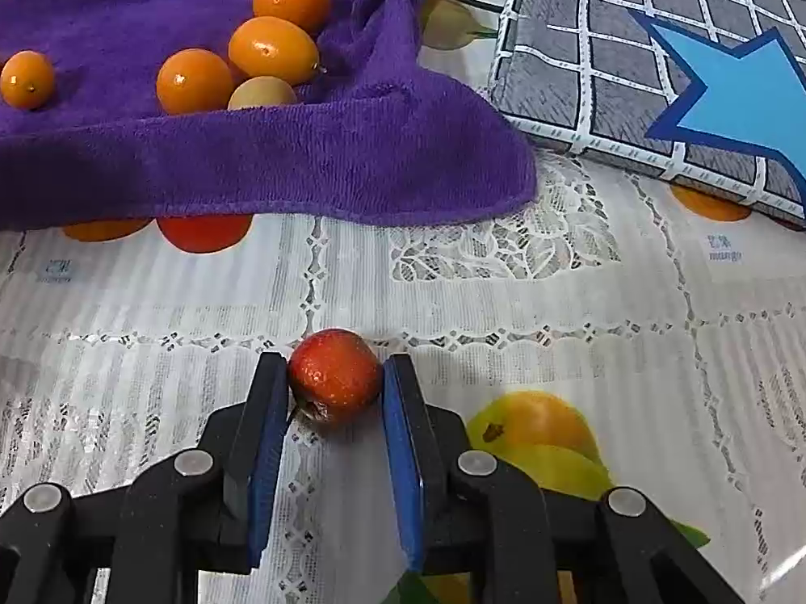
To narrow the gap between the small red fruit at 335,372 and the blue star at 749,99 by nudging only the blue star at 749,99, which side of the blue star at 749,99 do you touch, right or left, in the camera's view?
Right.
To wedge a folded napkin into the gap between the small red fruit at 335,372 and the blue star at 749,99, which side of the small red fruit at 335,372 should it go against, from the camera's view: left or right?
Right.
